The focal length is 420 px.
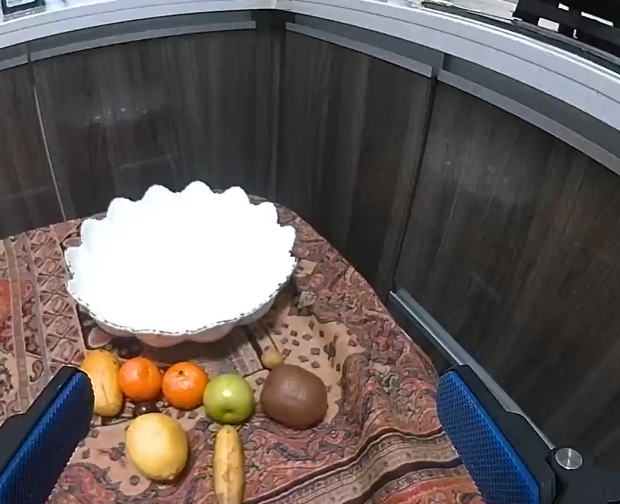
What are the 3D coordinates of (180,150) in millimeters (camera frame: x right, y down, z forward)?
(-242, -192, 741)

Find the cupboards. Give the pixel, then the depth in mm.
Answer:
(151, 126), 682 mm

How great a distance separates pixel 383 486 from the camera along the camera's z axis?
307mm

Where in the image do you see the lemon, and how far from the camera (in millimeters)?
(157, 446), 304 millimeters

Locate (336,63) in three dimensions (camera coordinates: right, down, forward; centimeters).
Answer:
(4.5, -28.4, 58.4)

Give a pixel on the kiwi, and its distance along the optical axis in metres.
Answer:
(294, 397), 0.364 metres

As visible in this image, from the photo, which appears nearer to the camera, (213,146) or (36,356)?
(36,356)

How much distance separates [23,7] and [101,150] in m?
0.546

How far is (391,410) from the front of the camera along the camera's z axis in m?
0.373

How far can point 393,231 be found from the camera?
0.596 meters

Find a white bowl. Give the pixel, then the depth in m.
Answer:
[184, 268], 0.538 m

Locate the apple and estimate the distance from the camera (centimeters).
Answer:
[230, 398], 36.0 centimeters

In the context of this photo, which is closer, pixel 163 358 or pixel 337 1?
pixel 163 358

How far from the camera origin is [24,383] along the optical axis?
14.40 inches

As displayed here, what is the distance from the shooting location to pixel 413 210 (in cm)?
55.2

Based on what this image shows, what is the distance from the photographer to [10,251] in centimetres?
52.9

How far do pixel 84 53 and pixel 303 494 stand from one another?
0.674m

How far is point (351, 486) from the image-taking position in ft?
1.095

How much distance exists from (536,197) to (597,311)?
13.2 cm

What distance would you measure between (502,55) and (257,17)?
487mm

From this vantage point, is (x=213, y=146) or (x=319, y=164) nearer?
(x=319, y=164)

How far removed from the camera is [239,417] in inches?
14.35
